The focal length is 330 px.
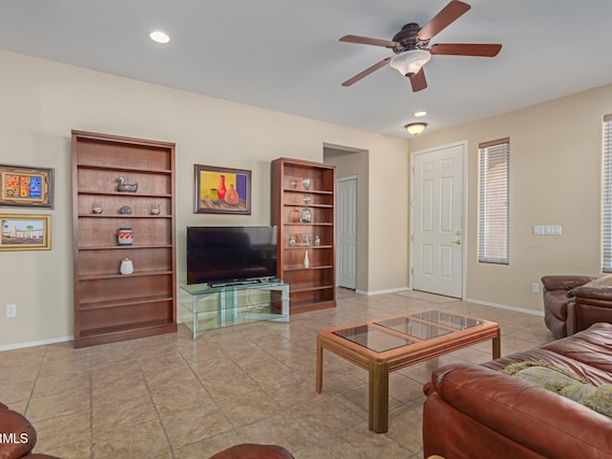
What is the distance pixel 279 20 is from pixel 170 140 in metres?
2.01

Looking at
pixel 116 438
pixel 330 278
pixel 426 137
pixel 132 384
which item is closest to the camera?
pixel 116 438

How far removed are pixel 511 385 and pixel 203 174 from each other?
12.4 ft

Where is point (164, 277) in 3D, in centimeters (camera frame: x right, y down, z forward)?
(-169, 57, 381)

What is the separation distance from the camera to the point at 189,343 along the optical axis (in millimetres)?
3310

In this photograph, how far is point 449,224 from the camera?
18.4 feet

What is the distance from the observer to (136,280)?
144 inches

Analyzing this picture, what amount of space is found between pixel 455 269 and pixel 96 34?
18.4ft

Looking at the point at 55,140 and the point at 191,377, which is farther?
the point at 55,140

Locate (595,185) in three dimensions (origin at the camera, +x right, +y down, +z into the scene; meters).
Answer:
(3.51, -0.54, 4.08)

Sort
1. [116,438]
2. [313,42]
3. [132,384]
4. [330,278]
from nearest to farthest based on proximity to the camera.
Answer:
[116,438] → [132,384] → [313,42] → [330,278]

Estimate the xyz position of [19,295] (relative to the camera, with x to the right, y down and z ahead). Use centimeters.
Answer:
(-279, 64, 309)

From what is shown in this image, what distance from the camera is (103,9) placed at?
8.04 ft

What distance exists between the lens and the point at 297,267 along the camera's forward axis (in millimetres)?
4908

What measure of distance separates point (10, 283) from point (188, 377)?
6.83 feet

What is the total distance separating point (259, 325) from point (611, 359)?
3.13 metres

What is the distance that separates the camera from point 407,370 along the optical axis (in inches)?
109

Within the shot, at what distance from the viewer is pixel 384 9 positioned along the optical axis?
8.21ft

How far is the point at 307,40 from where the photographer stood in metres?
2.90

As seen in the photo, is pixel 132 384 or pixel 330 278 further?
pixel 330 278

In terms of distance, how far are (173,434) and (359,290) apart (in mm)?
4531

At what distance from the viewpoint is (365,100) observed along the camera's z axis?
169 inches

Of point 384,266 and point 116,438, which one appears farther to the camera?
point 384,266
